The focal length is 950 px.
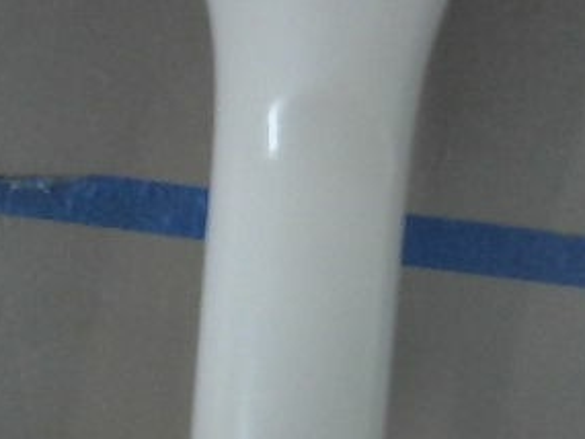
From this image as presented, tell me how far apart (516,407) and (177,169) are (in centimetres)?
8.2

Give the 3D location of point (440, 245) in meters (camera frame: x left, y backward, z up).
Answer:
(-0.027, -0.177, -0.005)

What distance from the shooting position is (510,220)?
0.18 meters

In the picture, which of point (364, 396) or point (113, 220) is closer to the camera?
point (364, 396)

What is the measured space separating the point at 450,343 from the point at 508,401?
18 mm

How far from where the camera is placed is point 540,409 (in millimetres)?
190

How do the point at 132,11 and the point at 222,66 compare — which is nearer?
the point at 222,66

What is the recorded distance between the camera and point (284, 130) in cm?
11.5

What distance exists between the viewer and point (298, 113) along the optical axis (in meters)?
0.12

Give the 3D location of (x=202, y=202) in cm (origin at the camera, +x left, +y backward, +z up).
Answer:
(1.6, -17.2, 0.3)

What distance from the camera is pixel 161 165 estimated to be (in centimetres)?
16.9

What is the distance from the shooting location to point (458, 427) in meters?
0.19

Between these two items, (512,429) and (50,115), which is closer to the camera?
(50,115)

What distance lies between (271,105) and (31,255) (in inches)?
3.01

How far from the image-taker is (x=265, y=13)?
0.379ft

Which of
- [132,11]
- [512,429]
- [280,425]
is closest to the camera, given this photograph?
[280,425]

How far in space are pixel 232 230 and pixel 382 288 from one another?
0.77 inches

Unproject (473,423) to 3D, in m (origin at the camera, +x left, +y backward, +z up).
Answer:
(-0.036, -0.190, -0.041)

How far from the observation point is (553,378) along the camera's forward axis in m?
0.19

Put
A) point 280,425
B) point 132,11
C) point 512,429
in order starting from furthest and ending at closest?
point 512,429
point 132,11
point 280,425

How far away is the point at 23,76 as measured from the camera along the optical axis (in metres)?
0.16

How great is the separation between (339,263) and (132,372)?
0.08m

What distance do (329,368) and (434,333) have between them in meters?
0.07
